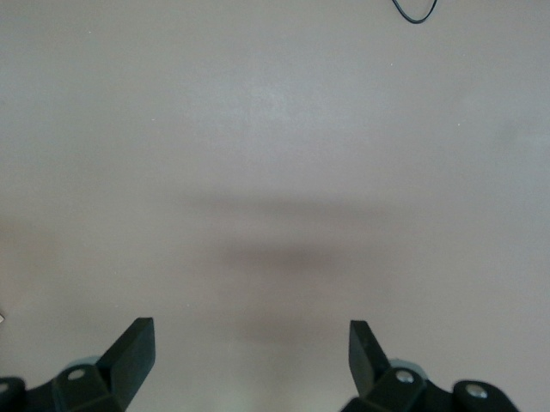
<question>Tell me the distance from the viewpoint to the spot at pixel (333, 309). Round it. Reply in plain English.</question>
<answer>Approximately 0.62 meters.</answer>
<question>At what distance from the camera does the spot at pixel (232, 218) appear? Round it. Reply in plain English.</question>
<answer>It's roughly 0.58 meters from the lens.</answer>
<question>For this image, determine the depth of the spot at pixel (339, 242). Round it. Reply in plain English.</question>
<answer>Somewhere near 0.59 meters.</answer>
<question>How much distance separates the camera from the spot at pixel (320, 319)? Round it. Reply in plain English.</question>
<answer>The camera is 0.62 meters from the spot at pixel (320, 319).</answer>
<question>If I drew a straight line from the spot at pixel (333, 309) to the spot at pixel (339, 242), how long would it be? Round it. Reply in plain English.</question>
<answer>About 0.13 meters apart.</answer>
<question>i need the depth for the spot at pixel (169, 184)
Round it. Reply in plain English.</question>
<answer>The camera is 0.57 meters from the spot at pixel (169, 184).</answer>
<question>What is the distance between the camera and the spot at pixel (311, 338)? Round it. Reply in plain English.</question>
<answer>Approximately 0.63 meters.</answer>
